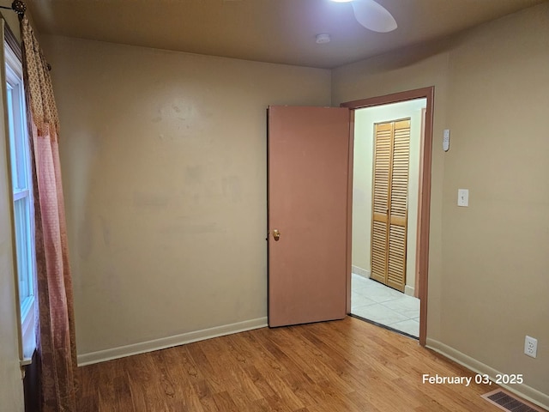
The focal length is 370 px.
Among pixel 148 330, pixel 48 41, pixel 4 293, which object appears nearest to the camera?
pixel 4 293

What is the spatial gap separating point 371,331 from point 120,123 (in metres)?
2.68

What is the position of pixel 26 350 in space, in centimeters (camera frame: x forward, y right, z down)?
(167, -112, 65)

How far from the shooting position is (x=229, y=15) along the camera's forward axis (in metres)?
2.18

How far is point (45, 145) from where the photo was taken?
1.79 meters

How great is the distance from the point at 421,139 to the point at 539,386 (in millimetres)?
2473

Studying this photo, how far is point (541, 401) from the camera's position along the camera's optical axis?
221cm

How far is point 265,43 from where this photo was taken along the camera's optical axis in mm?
2699

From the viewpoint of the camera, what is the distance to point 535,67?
216cm

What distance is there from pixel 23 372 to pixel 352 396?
181cm

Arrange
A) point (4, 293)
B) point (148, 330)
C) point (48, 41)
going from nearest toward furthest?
point (4, 293) → point (48, 41) → point (148, 330)

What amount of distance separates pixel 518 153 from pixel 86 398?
3113 millimetres

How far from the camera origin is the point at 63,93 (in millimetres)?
2572

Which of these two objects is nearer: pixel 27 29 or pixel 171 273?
pixel 27 29

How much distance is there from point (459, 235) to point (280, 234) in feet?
4.66

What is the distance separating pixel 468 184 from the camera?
2570mm

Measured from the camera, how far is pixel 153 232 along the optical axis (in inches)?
115

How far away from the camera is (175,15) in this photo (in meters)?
2.18

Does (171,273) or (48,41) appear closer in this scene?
(48,41)

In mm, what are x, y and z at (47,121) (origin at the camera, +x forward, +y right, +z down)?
(1829, -1119, -417)

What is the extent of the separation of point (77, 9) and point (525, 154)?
2.75m

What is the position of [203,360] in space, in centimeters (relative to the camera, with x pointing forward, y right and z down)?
(283, -54, 117)
